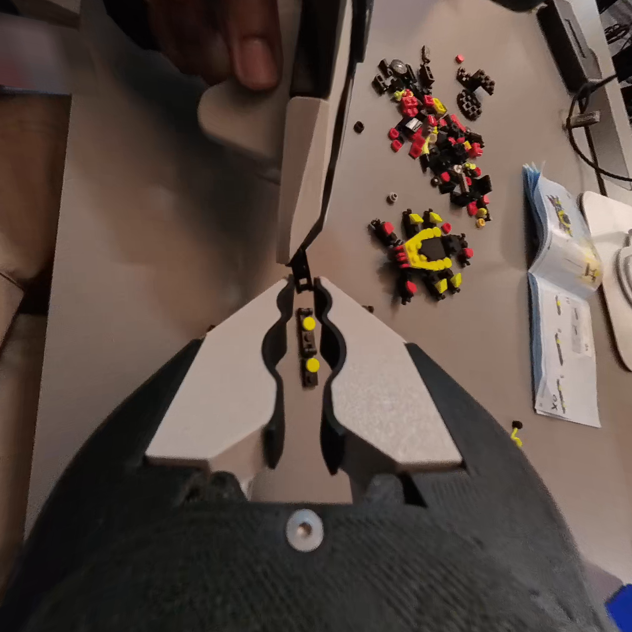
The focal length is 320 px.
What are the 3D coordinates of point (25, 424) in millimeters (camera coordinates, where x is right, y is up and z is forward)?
(-160, -59, 172)

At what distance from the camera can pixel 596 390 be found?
0.342m

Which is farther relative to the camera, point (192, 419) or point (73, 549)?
point (192, 419)

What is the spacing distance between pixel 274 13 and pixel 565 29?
0.551m

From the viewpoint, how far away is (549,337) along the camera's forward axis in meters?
0.309

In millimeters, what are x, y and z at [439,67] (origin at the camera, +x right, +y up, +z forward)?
(122, 248, 318)

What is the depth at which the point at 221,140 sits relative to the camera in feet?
0.434

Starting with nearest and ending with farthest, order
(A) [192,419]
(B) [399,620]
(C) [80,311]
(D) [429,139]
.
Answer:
(B) [399,620] → (A) [192,419] → (C) [80,311] → (D) [429,139]

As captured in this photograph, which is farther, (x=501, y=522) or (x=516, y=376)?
(x=516, y=376)

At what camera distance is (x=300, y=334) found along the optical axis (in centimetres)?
19.2

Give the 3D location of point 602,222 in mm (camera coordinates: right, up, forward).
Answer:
(363, 120, 419)

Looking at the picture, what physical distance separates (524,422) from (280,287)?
26.4cm

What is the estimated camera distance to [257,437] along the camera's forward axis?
0.225 feet

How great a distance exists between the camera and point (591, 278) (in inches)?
13.79

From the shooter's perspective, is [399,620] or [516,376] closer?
[399,620]

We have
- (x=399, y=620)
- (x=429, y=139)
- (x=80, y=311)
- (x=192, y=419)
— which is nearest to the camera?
(x=399, y=620)

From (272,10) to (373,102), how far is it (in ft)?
0.569

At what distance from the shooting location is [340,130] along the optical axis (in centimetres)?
15.7

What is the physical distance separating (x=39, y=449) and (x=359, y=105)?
29.5cm

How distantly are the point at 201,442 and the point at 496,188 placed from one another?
364mm

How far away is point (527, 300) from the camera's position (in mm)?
316

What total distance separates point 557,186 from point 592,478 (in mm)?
302

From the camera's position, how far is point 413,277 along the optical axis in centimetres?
24.6
